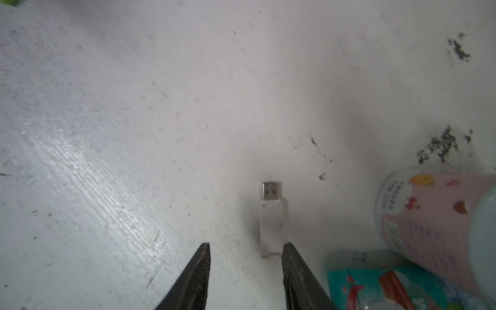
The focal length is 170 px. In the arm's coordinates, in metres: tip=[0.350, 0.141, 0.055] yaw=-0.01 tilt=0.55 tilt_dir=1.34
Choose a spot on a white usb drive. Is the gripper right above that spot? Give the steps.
White usb drive: pixel (272, 225)
Going straight down, the gripper lands at: (240, 226)
Error right in the picture ≈ 0.026 m
Error up in the picture ≈ 0.001 m
Picture right, in the arm's axes = (cos(yaw), sin(yaw)) = (cos(-0.01), sin(-0.01)) = (1.000, -0.010)
Picture up, in the arm's axes = (-sin(yaw), cos(yaw)) = (0.010, 1.000)
Move = error right × picture right + error up × picture up = 0.026 × (1.000, -0.010) + 0.001 × (0.010, 1.000) = (0.026, 0.001) m
New position = tip + move = (0.350, 0.141) + (0.026, 0.001) = (0.376, 0.142) m
Length of the move = √(0.026² + 0.001²) = 0.026 m
Lined up (within 0.02 m)? 0.026 ≥ 0.02, so no
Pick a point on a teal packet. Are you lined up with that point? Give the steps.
Teal packet: pixel (389, 284)
Going straight down, the gripper lands at: (240, 226)
Error right in the picture ≈ 0.113 m
Error up in the picture ≈ -0.039 m
Picture right, in the arm's axes = (cos(yaw), sin(yaw)) = (cos(-0.01), sin(-0.01)) = (1.000, -0.010)
Picture up, in the arm's axes = (-sin(yaw), cos(yaw)) = (0.010, 1.000)
Move = error right × picture right + error up × picture up = 0.113 × (1.000, -0.010) + (-0.039) × (0.010, 1.000) = (0.113, -0.040) m
New position = tip + move = (0.350, 0.141) + (0.113, -0.040) = (0.463, 0.101) m
Length of the move = √(0.113² + (-0.040)²) = 0.120 m
Lined up (within 0.02 m)? 0.120 ≥ 0.02, so no
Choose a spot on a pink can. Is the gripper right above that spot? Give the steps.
Pink can: pixel (435, 222)
Going straight down, the gripper lands at: (240, 226)
Error right in the picture ≈ 0.123 m
Error up in the picture ≈ 0.011 m
Picture right, in the arm's axes = (cos(yaw), sin(yaw)) = (cos(-0.01), sin(-0.01)) = (1.000, -0.010)
Picture up, in the arm's axes = (-sin(yaw), cos(yaw)) = (0.010, 1.000)
Move = error right × picture right + error up × picture up = 0.123 × (1.000, -0.010) + 0.011 × (0.010, 1.000) = (0.123, 0.010) m
New position = tip + move = (0.350, 0.141) + (0.123, 0.010) = (0.473, 0.151) m
Length of the move = √(0.123² + 0.010²) = 0.123 m
Lined up (within 0.02 m)? 0.123 ≥ 0.02, so no
